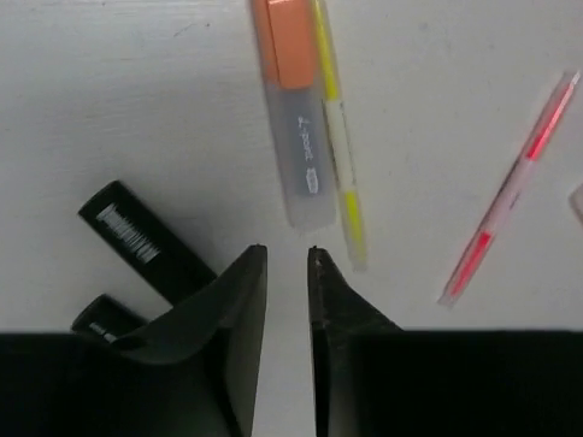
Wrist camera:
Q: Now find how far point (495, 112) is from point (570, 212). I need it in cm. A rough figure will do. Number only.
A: 9
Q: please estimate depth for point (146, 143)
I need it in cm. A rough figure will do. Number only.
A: 22
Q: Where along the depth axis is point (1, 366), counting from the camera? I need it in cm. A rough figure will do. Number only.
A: 3
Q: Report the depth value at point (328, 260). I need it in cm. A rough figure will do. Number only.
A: 13
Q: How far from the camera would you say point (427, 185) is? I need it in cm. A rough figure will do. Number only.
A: 26
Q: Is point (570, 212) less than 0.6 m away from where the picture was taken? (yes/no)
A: yes
